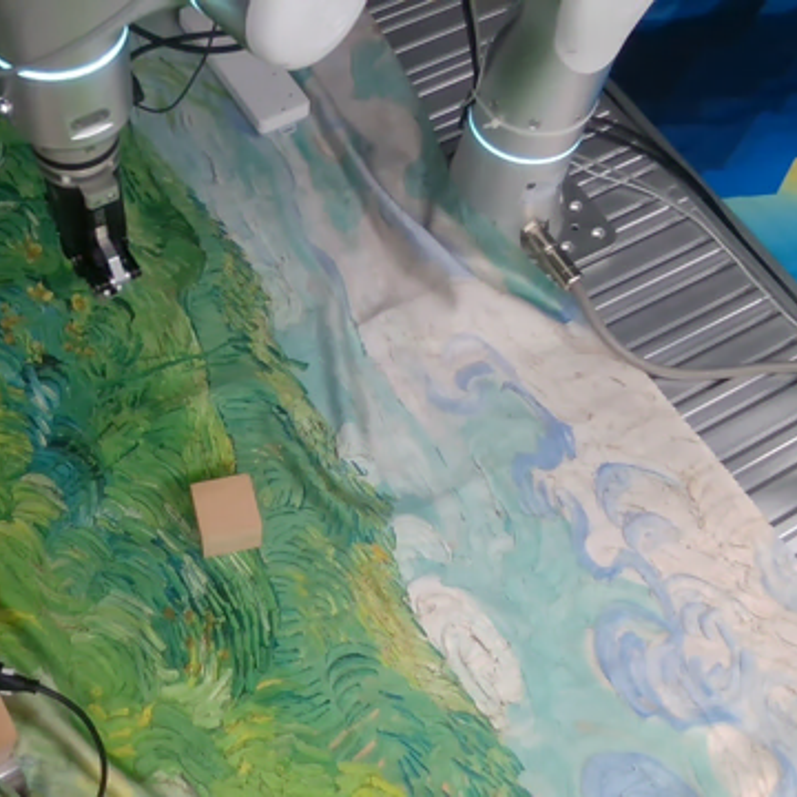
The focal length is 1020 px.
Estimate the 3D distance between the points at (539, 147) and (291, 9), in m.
0.52
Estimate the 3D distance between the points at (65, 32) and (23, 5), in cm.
3.2
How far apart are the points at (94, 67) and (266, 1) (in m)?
0.14
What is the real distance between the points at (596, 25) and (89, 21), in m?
0.49
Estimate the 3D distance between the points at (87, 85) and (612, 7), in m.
0.49
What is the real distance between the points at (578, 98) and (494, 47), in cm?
9.7
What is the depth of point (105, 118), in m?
0.73
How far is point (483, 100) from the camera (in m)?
1.05
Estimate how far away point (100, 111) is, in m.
0.73
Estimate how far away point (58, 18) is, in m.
0.64
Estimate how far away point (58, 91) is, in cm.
69.5
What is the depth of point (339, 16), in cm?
65.2
